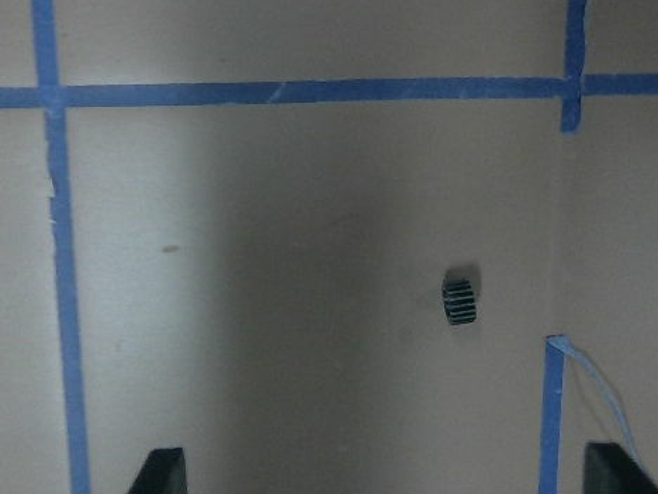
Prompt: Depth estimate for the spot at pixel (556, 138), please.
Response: 33.8 cm from the camera.

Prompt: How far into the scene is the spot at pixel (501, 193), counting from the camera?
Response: I'd estimate 34.4 cm.

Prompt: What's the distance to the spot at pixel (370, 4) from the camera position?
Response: 32.1 cm.

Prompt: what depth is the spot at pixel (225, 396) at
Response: Close to 36.2 cm.

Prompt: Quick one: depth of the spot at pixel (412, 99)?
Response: Roughly 33.2 cm.

